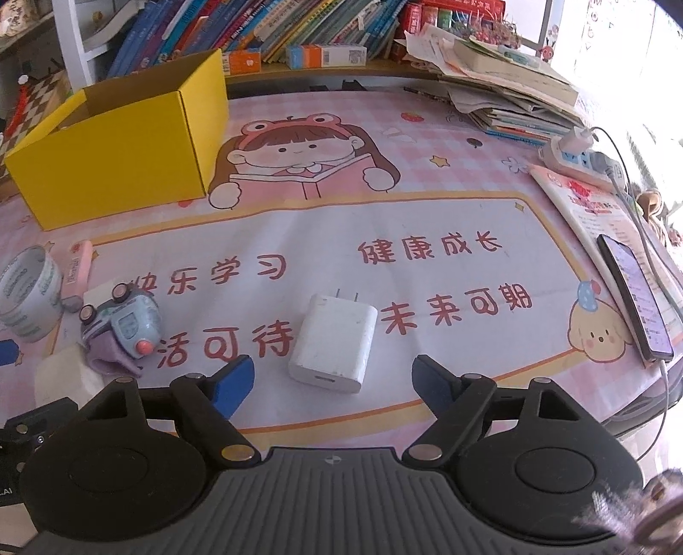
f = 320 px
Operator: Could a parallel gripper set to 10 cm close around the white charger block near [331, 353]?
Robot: yes
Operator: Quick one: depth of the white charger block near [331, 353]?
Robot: From where the picture was taken, the white charger block near [331, 353] is about 17.7 cm away.
